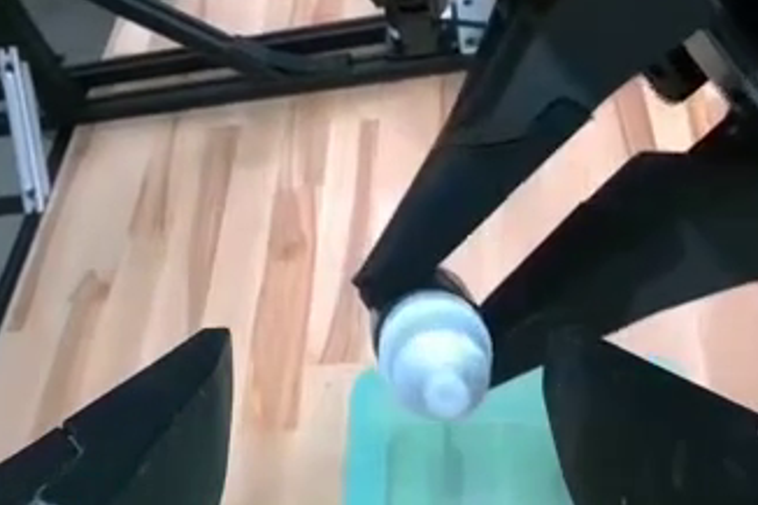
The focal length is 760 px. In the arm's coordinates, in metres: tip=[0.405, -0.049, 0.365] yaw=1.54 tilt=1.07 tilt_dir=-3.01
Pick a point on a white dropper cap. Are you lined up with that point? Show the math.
White dropper cap: at (431, 350)
Going straight down, the gripper lands at: (405, 368)
Offset right in the image: about 0.004 m
Offset up in the image: about 0.002 m
Image right, in the arm's axes = (cos(yaw), sin(yaw)) = (cos(1.54), sin(1.54)) = (0.031, 1.000)
Image up, in the arm's axes = (-sin(yaw), cos(yaw)) = (-1.000, 0.031)
Move = offset right * image right + offset up * image up = 0.004 * (0.031, 1.000) + 0.002 * (-1.000, 0.031) = (-0.002, 0.004) m
New position = tip + move = (0.405, -0.049) + (-0.002, 0.004) = (0.403, -0.045) m
Distance to move = sqrt((-0.002)^2 + 0.004^2) = 0.004 m
Lined up (within 0.02 m)? 0.004 < 0.02, so yes
